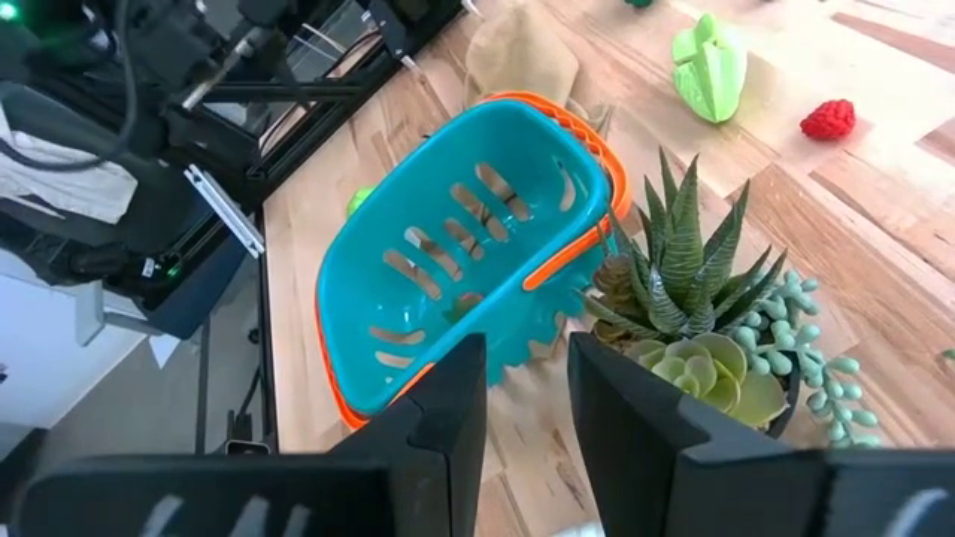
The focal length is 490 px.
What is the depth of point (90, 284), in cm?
74.7
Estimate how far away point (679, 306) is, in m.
0.22
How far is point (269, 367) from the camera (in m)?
0.54
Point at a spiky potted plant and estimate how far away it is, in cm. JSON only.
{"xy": [694, 319], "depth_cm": 21.4}
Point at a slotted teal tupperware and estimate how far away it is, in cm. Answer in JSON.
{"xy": [376, 306], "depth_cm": 40.4}
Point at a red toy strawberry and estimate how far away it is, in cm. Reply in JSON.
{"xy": [827, 124], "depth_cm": 28.9}
